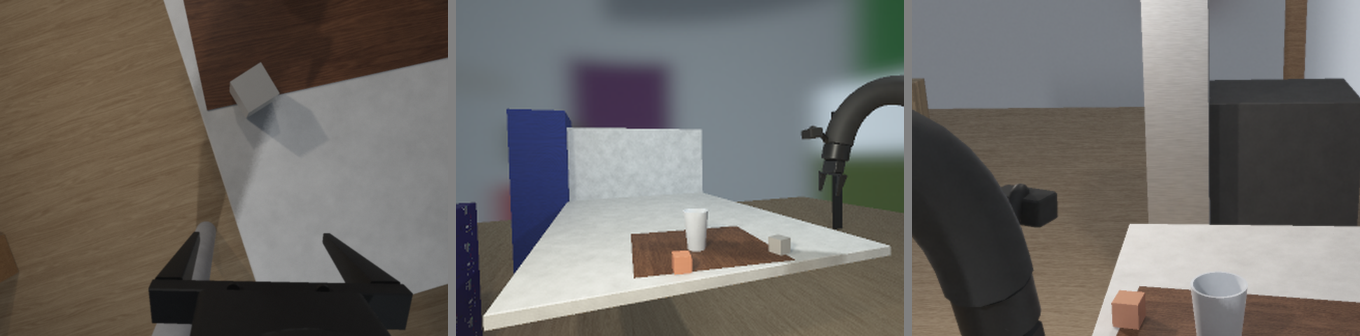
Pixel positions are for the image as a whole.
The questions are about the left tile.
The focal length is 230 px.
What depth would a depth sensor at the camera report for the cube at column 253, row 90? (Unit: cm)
25.0 cm
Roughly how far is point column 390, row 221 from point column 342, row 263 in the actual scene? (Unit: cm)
24.2 cm
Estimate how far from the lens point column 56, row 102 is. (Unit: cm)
99.0 cm
